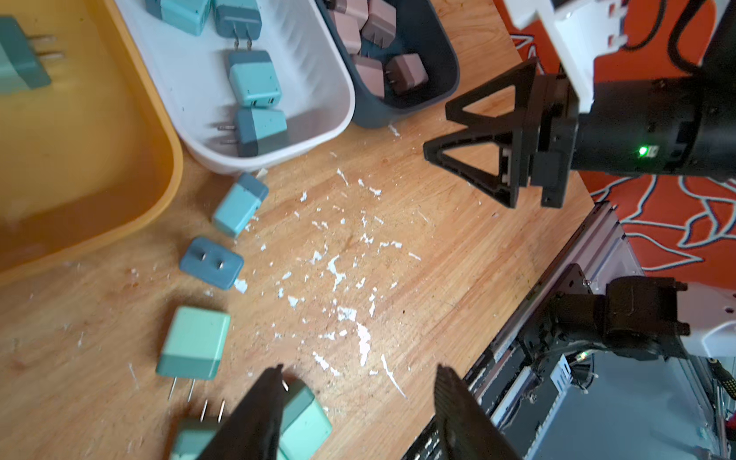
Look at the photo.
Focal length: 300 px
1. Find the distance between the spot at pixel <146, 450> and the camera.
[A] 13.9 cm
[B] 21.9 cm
[B]
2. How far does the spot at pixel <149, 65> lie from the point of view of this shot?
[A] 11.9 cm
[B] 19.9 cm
[B]
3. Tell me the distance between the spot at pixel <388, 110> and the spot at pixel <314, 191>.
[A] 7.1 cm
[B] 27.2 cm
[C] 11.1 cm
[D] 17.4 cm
[C]
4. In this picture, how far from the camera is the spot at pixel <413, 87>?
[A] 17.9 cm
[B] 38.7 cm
[B]
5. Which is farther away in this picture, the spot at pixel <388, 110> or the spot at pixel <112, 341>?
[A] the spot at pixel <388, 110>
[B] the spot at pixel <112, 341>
[A]
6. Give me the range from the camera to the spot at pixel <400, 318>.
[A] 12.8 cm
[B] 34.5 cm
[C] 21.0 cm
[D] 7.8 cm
[B]
